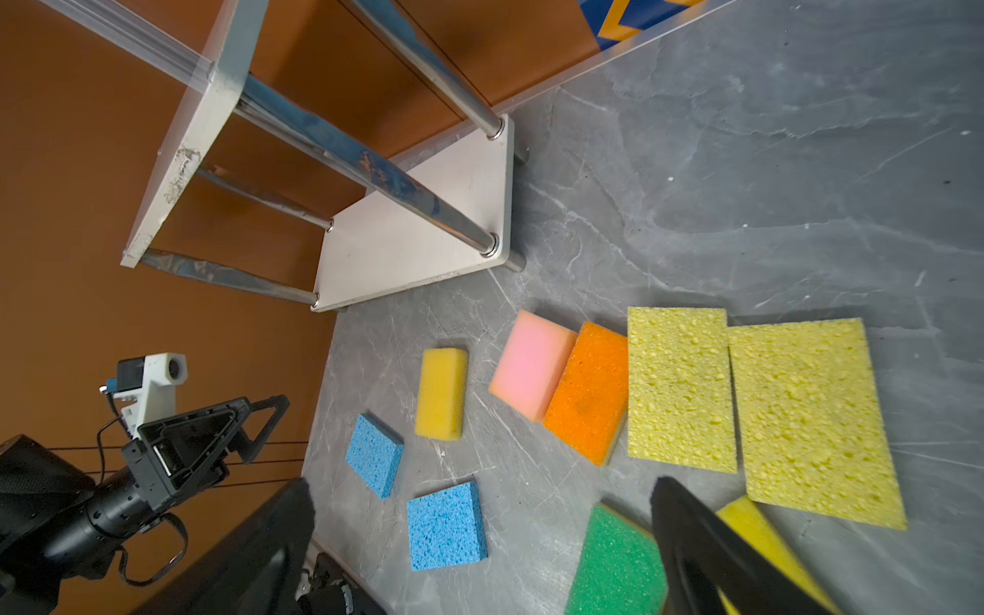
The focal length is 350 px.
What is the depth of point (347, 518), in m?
0.576
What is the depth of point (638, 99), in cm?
40.9
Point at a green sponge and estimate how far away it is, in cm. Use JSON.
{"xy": [620, 579], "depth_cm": 28.7}
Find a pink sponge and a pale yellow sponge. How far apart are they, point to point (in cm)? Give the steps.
Pink sponge: pixel (541, 342), depth: about 37.7 cm
Pale yellow sponge: pixel (681, 415), depth: about 28.3 cm
Gap in the image plane: about 10.9 cm
Depth gap = 37.7 - 28.3 = 9.4 cm
Distance = sqrt(gap in the image plane^2 + depth gap^2) = sqrt(10.9^2 + 9.4^2) = 14.4 cm
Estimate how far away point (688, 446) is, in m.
0.277
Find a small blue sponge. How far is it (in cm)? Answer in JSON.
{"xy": [446, 532], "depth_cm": 42.0}
